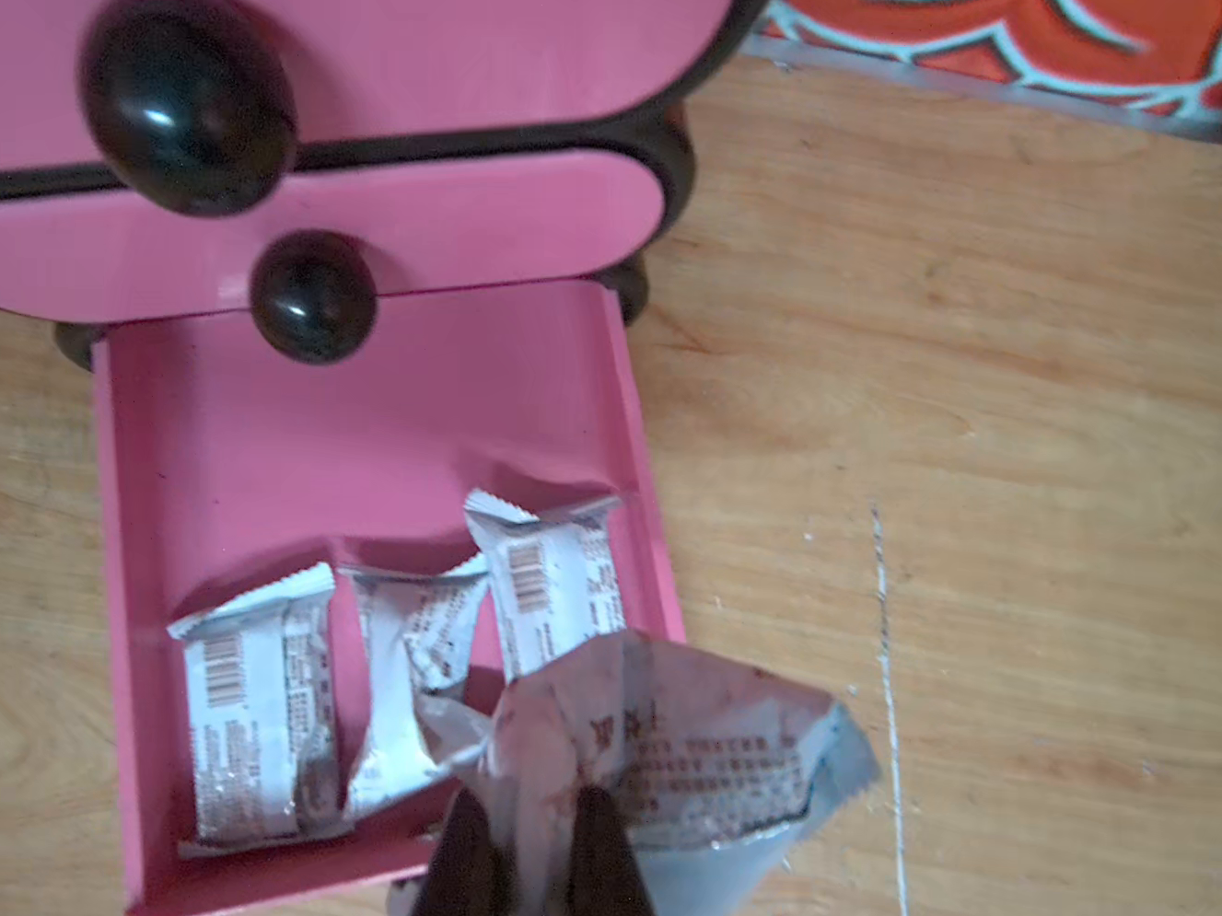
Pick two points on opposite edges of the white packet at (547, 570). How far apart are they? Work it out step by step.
Actual span ≈ 4.3 cm
Edge pixels: (492, 585), (611, 555)
Span in pixels = √((611 - 492)² + (585 - 555)²) = 123 px
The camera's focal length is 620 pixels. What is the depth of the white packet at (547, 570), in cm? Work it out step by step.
Distance = focal length × actual span / span in pixels = 620 × 4.3 / 123 = 21.7 cm
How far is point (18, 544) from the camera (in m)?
0.235
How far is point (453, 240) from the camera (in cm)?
16.4
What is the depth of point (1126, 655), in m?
0.236
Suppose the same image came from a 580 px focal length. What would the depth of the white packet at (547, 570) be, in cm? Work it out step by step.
Distance = focal length × actual span / span in pixels = 580 × 4.3 / 123 = 20.3 cm
